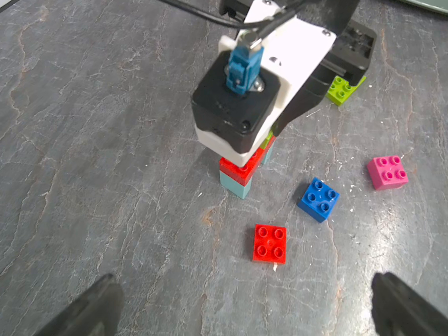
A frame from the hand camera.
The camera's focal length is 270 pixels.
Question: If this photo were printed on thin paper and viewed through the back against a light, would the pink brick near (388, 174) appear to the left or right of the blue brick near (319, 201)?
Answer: Left.

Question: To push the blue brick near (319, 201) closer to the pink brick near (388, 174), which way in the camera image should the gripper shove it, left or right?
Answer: Right.

